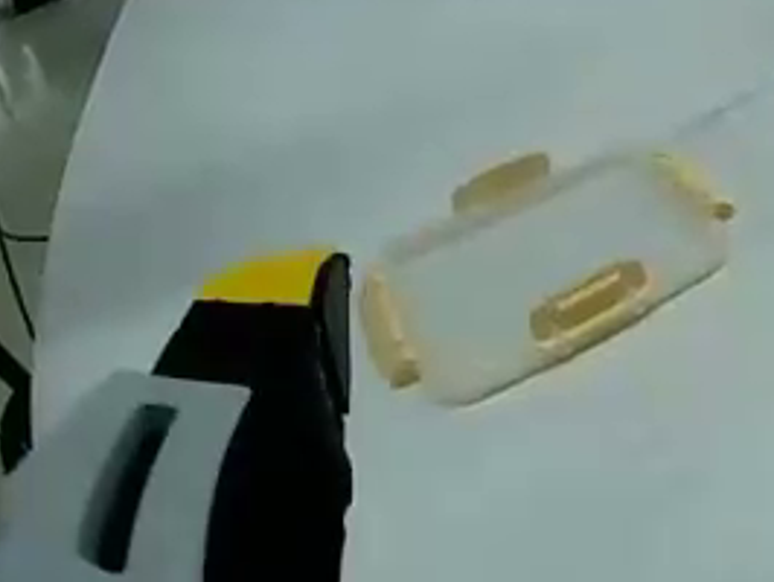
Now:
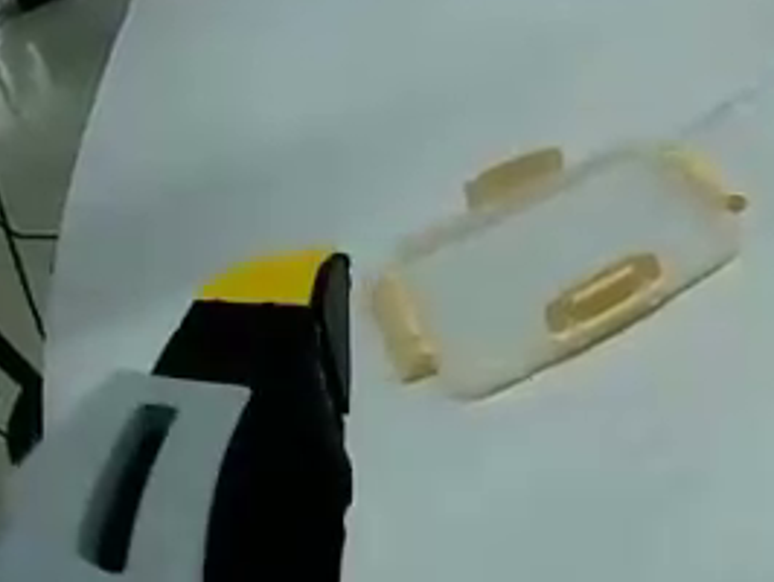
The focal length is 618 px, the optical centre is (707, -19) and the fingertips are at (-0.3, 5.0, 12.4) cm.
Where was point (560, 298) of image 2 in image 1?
[544, 305]
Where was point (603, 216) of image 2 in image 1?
[594, 221]
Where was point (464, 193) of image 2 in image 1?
[451, 199]
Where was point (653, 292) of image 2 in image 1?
[639, 300]
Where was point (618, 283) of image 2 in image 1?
[603, 291]
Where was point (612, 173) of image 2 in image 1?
[607, 177]
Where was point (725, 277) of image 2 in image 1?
[714, 285]
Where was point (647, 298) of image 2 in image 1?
[633, 306]
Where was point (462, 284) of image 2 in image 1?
[453, 288]
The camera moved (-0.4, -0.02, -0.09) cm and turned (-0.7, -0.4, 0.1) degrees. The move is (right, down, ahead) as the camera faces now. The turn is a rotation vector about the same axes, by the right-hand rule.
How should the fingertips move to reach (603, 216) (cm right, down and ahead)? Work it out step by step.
Same point in image 1: (594, 221)
Lens distortion: too large to triangulate
Estimated depth ~ 31.7 cm
Right of the camera ~ -5.6 cm
Down from the camera ~ 12.9 cm
Offset = (right, down, depth) - fingertips = (-5.6, 12.9, 31.7) - (-0.3, 5.0, 12.4) = (-5.3, 7.9, 19.3) cm
Is that point where the fingertips would close? no
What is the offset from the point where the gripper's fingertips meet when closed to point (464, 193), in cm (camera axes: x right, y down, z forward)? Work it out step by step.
Same point in image 1: (451, 199)
Lens distortion: too large to triangulate
Estimated depth ~ 32.9 cm
Right of the camera ~ -14.3 cm
Down from the camera ~ 12.5 cm
Offset = (right, down, depth) - fingertips = (-14.3, 12.5, 32.9) - (-0.3, 5.0, 12.4) = (-14.0, 7.5, 20.5) cm
Is that point where the fingertips would close? no
